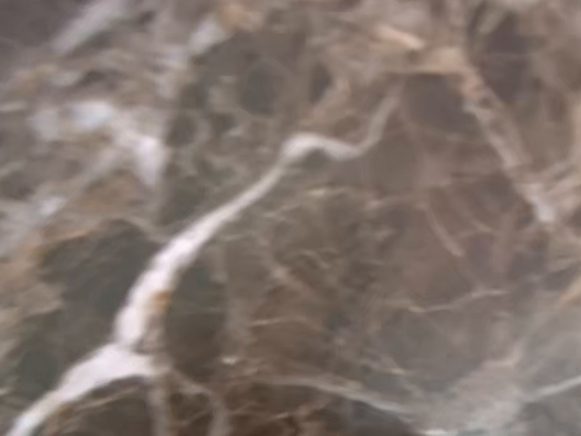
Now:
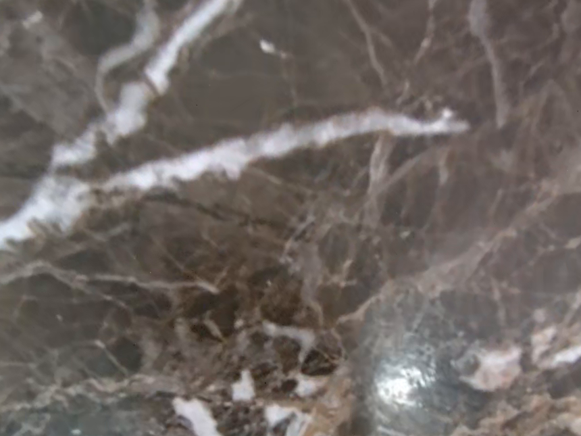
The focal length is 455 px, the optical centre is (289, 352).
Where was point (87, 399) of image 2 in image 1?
out of view
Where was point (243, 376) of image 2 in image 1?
out of view
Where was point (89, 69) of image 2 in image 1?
out of view
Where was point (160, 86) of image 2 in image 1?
out of view
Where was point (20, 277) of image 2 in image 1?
out of view
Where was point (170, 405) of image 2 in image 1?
out of view
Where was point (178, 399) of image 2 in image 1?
out of view
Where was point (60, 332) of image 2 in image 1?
out of view
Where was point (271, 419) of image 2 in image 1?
out of view
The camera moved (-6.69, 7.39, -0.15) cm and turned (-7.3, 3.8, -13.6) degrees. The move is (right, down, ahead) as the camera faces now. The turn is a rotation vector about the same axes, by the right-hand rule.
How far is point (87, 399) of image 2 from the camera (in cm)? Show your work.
Same point in image 1: out of view, so can't triangulate
Depth ≈ 11.3 cm
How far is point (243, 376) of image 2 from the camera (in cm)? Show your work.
Same point in image 1: out of view, so can't triangulate
Depth ≈ 11.5 cm
